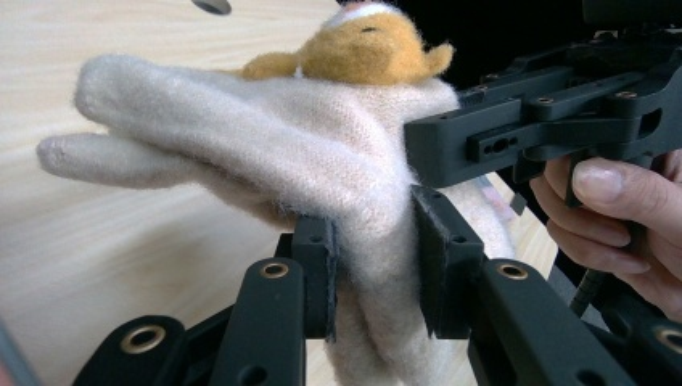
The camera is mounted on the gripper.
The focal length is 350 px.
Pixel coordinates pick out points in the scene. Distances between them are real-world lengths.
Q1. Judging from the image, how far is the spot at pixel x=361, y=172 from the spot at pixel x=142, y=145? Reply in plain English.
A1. Close to 57 mm.

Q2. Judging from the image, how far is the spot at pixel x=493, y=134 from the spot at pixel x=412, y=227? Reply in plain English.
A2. Close to 48 mm.

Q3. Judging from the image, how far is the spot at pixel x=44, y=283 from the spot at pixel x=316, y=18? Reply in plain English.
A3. Close to 462 mm.

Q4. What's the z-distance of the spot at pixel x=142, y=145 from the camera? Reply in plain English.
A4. The depth is 90 mm.

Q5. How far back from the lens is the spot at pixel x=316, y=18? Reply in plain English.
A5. Its depth is about 512 mm.

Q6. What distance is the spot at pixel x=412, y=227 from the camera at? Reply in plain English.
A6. The depth is 89 mm.

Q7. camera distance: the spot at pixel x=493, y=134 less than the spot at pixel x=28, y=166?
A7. yes

